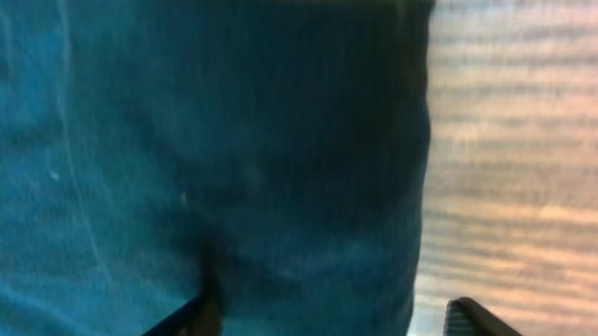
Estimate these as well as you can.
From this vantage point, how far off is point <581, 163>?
0.126 metres.

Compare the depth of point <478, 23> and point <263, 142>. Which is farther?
Point <263, 142>.

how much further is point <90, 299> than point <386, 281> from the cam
0.028 metres.

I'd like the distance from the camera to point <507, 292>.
0.150 metres.

